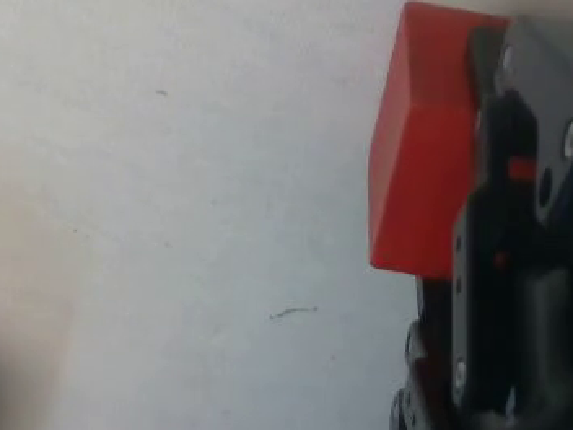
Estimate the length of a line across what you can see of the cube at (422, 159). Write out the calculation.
Real span ~ 6.7 cm
Edge pixels: (397, 271), (456, 9)
Span in the image = sqrt((456 - 397)**2 + (271 - 9)**2) = 269 px
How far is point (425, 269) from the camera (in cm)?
24.6
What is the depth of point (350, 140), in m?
0.280
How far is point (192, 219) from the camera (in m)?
0.300
